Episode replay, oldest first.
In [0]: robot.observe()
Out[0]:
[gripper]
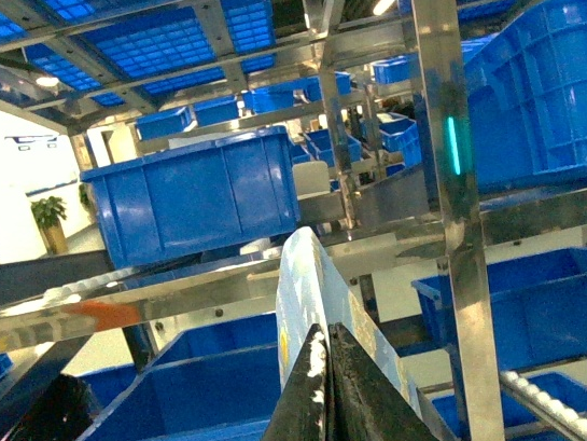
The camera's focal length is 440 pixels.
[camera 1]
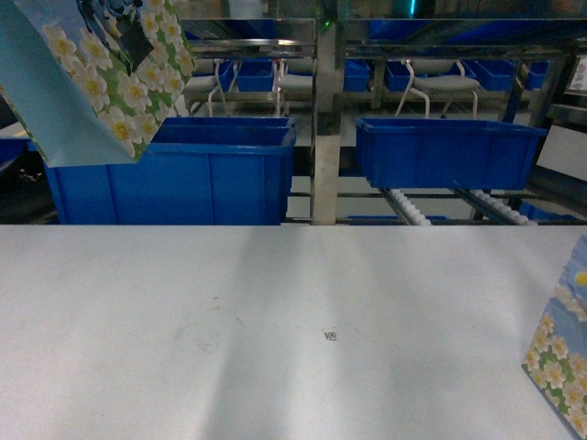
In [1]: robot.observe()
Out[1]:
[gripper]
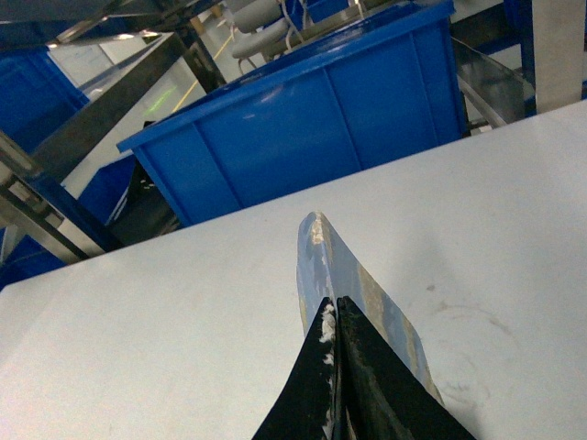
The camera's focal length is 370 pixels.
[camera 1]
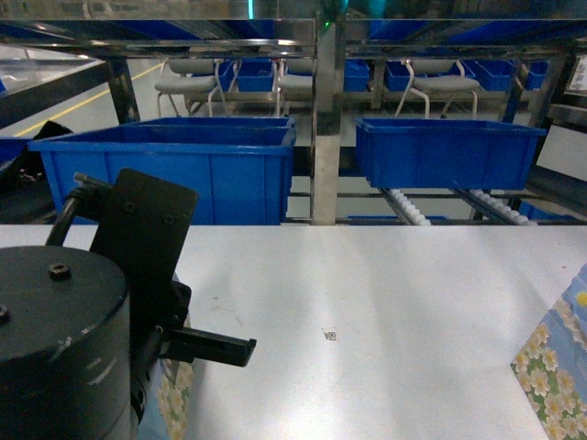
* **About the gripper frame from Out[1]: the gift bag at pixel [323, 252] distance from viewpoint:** 0.125 meters
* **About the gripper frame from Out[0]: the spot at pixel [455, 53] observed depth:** 0.384 meters
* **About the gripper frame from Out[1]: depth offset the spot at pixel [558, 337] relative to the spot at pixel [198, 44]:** -0.852 meters
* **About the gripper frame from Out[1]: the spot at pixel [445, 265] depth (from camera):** 0.297 meters
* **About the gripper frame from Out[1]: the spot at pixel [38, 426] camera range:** 0.363 meters
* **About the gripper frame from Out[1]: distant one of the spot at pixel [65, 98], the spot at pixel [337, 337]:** the spot at pixel [65, 98]
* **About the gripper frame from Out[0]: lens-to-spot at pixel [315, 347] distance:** 0.085 meters
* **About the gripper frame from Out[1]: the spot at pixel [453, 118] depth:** 0.446 meters
